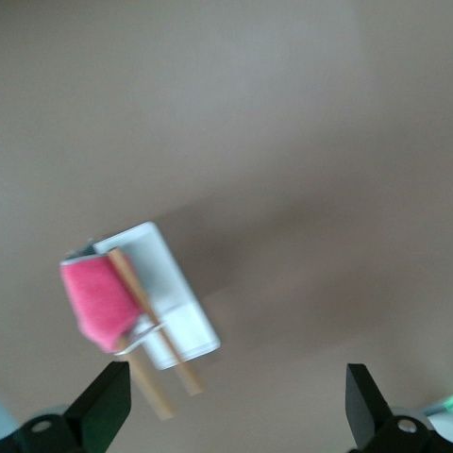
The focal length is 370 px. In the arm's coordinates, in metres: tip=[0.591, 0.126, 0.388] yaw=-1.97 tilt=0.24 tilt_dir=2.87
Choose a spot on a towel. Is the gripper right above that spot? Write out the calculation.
Towel: at (96, 300)
Spot straight below the gripper: (247, 187)
Offset right in the picture ≈ -0.179 m
Offset up in the picture ≈ -0.100 m
Picture right, in the arm's axes = (cos(yaw), sin(yaw)) = (cos(-1.97), sin(-1.97)) = (-0.389, -0.921)
Picture up, in the arm's axes = (-sin(yaw), cos(yaw)) = (0.921, -0.389)
Move = offset right × picture right + offset up × picture up = -0.179 × (-0.389, -0.921) + (-0.100) × (0.921, -0.389) = (-0.022, 0.204) m
Goal = tip + move = (0.591, 0.126) + (-0.022, 0.204) = (0.569, 0.330) m
Distance to move = √((-0.022)² + 0.204²) = 0.205 m
Lined up (within 0.02 m)? 0.205 ≥ 0.02, so no
